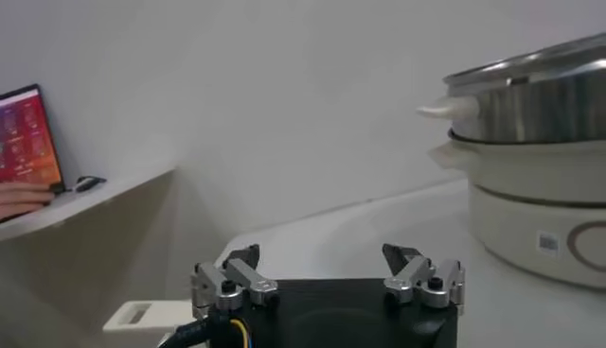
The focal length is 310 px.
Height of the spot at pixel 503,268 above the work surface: 0.0 centimetres
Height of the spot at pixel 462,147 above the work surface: 15.0 centimetres
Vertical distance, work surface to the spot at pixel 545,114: 18.2 centimetres
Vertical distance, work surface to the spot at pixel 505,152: 14.8 centimetres
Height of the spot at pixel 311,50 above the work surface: 34.6 centimetres
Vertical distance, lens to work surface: 24.9 centimetres
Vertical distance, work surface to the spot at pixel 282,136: 19.5 centimetres
